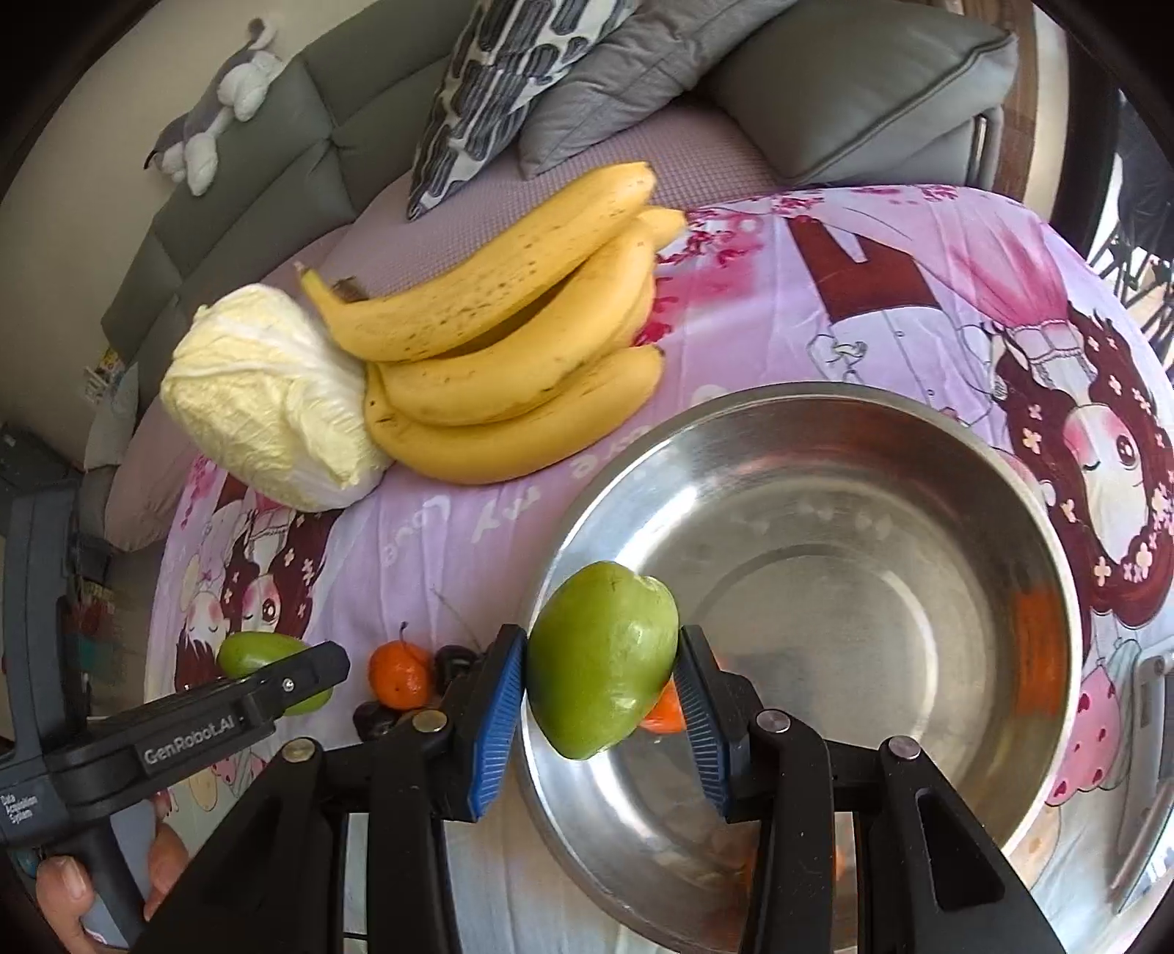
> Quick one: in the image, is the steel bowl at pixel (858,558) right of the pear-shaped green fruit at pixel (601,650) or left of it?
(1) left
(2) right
2
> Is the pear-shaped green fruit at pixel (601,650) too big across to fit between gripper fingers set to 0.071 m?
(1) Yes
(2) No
2
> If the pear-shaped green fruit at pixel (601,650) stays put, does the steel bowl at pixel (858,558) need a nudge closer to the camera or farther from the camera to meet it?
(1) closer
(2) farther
1
